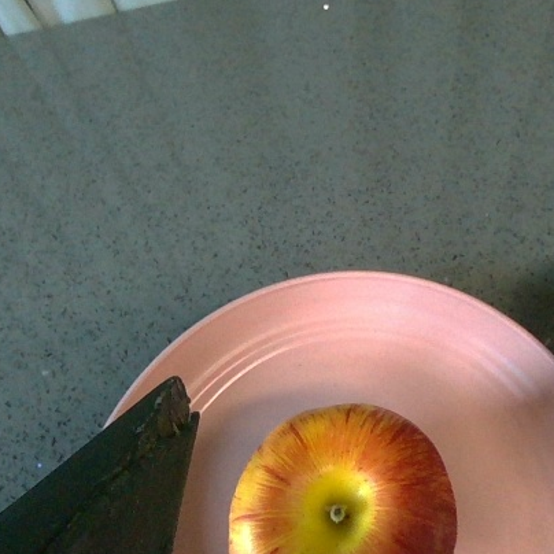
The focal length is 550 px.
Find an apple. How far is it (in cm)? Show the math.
Location: (344, 505)
Opposite edges: (233, 497), (453, 497)
Size in the image = 453 - 233 = 220 px
Physical size: about 6.4 cm
Distance from the camera = focal length * physical size / size in the image = 550 * 6.4 / 220 = 16.0 cm
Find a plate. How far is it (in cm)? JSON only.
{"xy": [407, 344], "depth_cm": 24.2}
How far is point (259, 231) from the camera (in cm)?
30.0
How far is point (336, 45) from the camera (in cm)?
40.2
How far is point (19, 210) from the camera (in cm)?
31.9
